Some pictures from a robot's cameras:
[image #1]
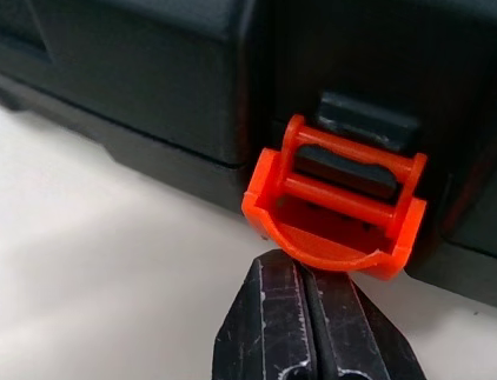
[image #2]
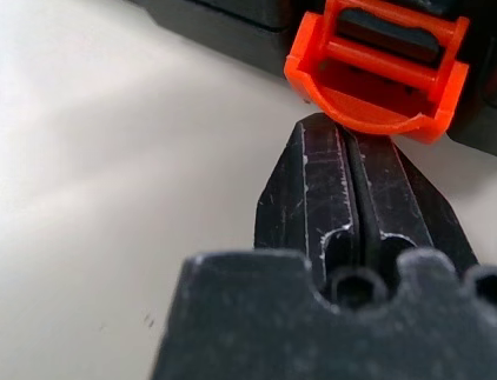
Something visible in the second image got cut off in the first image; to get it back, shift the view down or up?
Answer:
Down.
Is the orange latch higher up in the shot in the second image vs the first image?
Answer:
Yes.
